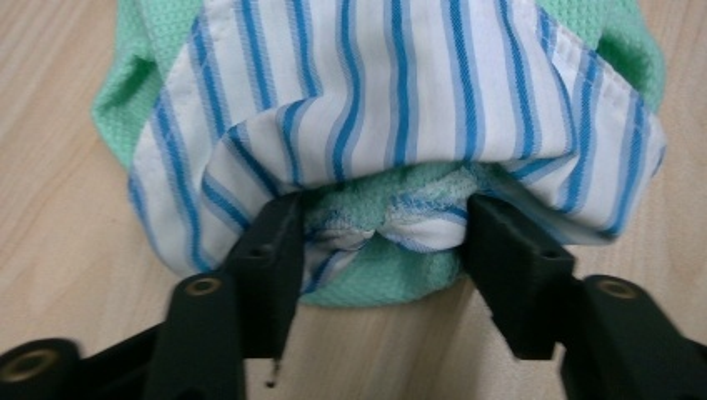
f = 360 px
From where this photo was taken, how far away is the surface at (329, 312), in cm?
The camera depth at the surface at (329, 312) is 11 cm.
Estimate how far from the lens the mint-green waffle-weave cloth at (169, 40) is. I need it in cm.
The camera's distance to the mint-green waffle-weave cloth at (169, 40) comes out to 9 cm.
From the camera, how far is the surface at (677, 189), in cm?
Seen from the camera, the surface at (677, 189) lies at a depth of 11 cm.
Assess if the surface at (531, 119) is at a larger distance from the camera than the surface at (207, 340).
Yes.
